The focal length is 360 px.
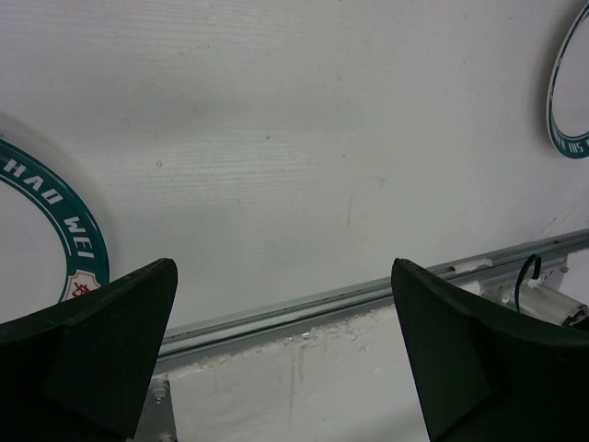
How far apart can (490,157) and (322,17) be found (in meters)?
0.26

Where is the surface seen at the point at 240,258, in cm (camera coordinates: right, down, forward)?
(-5.0, 2.9, 31.7)

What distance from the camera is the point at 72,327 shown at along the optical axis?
8.1 centimetres

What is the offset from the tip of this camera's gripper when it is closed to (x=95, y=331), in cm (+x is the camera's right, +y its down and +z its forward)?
(-4.5, 1.0, -5.9)

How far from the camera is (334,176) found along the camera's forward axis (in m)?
0.33

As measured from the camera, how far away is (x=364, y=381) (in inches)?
17.92

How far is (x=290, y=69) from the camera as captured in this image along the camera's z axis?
27.4cm

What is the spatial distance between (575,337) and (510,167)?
16.98 inches

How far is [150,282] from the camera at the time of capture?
0.406ft

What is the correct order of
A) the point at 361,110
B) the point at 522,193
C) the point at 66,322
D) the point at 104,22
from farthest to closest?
the point at 522,193 > the point at 361,110 > the point at 104,22 > the point at 66,322

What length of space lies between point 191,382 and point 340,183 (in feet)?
0.76

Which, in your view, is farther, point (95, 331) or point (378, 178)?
point (378, 178)

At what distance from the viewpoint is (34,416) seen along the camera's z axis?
0.07 meters

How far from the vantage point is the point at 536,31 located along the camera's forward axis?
1.209ft

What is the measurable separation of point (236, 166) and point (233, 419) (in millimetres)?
270

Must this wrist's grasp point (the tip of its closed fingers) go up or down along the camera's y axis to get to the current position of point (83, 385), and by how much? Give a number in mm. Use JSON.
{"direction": "down", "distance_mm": 22}

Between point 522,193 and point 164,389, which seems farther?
point 522,193

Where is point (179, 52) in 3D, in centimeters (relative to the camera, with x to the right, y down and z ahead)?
(-7.8, -11.6, 23.8)

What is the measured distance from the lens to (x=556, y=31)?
0.38m

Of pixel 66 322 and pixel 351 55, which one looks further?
pixel 351 55

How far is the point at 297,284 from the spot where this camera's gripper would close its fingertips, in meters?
0.21

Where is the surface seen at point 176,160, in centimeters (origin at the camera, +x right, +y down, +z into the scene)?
(-8.9, -4.8, 26.3)

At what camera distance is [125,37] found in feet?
0.73

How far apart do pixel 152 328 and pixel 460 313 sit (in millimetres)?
99

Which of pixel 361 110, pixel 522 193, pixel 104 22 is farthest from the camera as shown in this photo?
pixel 522 193

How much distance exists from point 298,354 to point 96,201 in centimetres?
24.9

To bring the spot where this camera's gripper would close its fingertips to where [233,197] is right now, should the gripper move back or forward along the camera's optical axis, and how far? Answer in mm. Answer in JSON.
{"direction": "forward", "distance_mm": 143}
